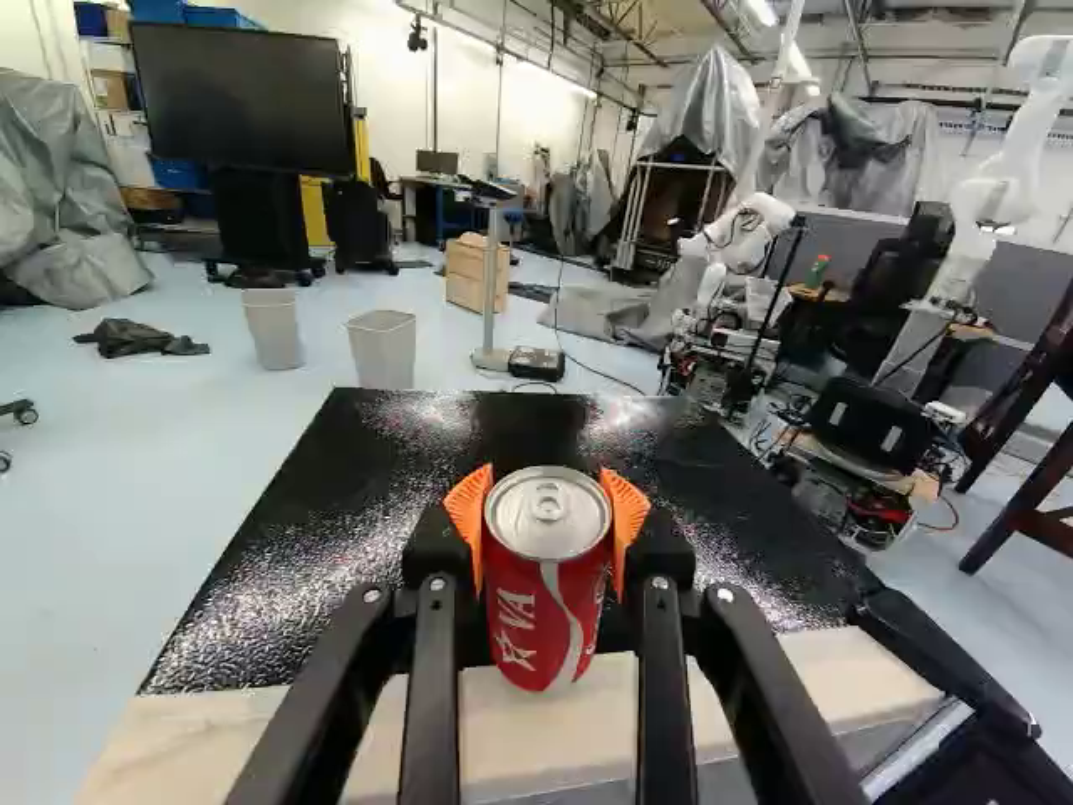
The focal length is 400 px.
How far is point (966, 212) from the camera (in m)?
1.17
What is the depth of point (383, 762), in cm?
17.9
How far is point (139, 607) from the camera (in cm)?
97.4
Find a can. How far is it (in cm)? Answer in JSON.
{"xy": [545, 560], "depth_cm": 15.7}
